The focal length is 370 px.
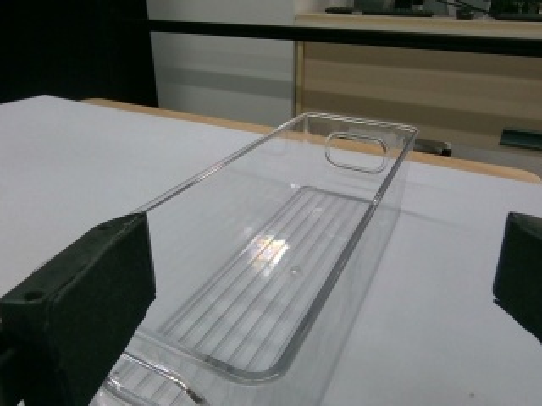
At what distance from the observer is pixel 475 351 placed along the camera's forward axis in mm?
184

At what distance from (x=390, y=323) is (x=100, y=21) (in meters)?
1.653

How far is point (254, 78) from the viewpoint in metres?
1.595

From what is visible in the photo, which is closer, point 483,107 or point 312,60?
point 483,107

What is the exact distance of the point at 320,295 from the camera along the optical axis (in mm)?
120

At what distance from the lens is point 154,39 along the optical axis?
1764 mm

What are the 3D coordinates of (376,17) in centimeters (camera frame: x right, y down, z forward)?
(38.0, -66.3, 129.0)

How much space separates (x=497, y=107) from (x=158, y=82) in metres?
1.503

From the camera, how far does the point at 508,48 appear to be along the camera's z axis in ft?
2.887

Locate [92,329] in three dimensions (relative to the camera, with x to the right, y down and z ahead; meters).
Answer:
(-0.034, 0.024, 0.071)

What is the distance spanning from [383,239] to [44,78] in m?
1.569

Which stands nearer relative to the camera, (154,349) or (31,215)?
(154,349)

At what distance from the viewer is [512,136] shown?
4.051 feet

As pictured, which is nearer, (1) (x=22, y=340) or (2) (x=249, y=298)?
(1) (x=22, y=340)

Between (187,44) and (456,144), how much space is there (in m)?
1.237

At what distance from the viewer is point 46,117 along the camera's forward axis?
0.571 metres

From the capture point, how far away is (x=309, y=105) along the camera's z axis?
61.54 inches

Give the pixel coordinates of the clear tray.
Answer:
(287,254)
